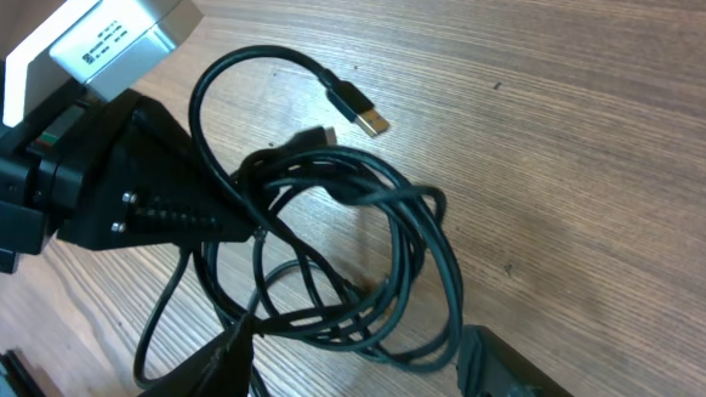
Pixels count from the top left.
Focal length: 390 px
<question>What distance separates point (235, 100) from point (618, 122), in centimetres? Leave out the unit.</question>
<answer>34.3</answer>
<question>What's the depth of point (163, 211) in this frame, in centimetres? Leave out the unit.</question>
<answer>19.1</answer>
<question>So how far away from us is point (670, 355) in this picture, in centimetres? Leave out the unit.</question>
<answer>22.1</answer>
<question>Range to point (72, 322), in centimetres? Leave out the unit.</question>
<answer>47.0</answer>
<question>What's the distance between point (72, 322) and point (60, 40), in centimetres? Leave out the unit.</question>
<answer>45.4</answer>
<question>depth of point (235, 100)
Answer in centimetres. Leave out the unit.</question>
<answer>41.6</answer>
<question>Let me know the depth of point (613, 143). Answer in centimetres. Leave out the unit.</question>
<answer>25.3</answer>
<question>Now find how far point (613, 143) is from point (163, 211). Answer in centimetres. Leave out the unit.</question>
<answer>27.3</answer>
